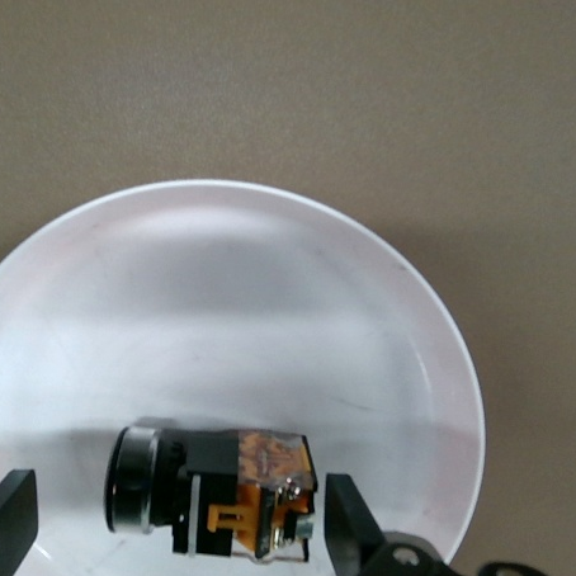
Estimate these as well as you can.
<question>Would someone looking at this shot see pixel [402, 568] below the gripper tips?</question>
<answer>Yes.</answer>
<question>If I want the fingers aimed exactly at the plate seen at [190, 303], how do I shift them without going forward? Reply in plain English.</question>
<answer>For the TCP to aim directly at the plate, the required in-plane correction is 0.2cm to the right and 5.9cm up.</answer>
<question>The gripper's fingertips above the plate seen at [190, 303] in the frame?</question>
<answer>No.</answer>
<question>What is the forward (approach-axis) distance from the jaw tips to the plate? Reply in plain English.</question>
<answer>To be level with the plate, the gripper must still advance 1.5cm.</answer>
